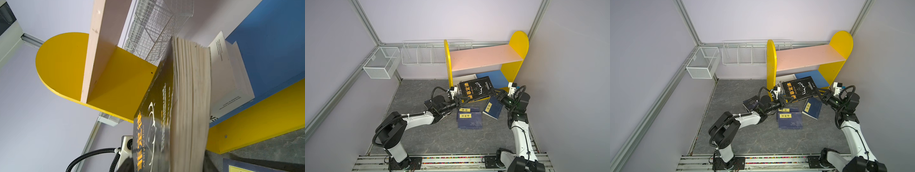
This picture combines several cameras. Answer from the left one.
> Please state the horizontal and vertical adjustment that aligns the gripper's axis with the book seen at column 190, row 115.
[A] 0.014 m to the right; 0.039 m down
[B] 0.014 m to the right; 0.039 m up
B
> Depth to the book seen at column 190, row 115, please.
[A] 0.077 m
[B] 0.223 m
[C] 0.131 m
A
